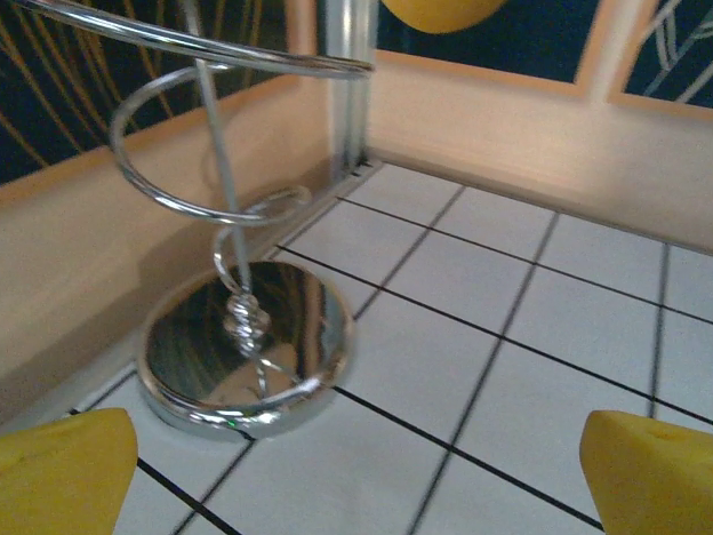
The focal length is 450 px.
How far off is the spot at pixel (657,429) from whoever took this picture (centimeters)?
Approximately 8.1 centimeters.
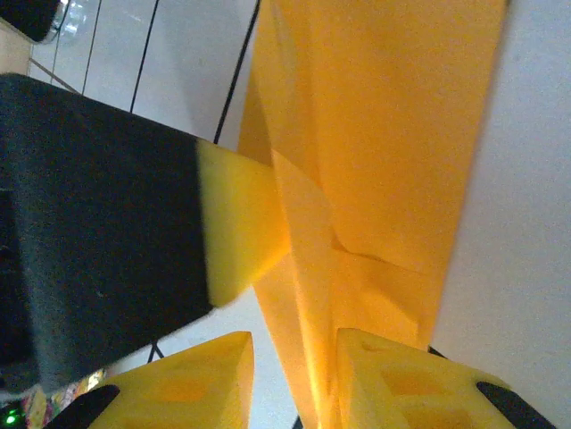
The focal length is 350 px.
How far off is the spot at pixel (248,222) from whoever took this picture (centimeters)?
Approximately 8.0 centimeters.
